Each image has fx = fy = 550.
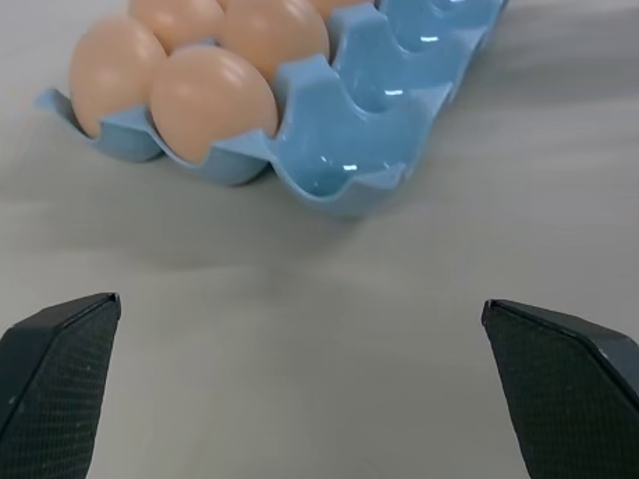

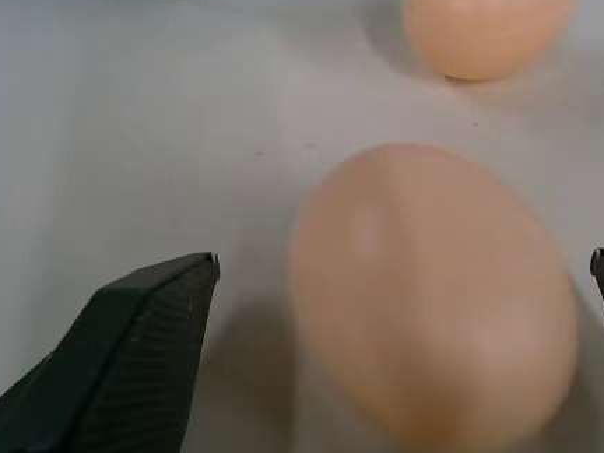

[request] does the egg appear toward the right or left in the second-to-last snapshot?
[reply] Left
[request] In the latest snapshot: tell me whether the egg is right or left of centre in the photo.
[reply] Right
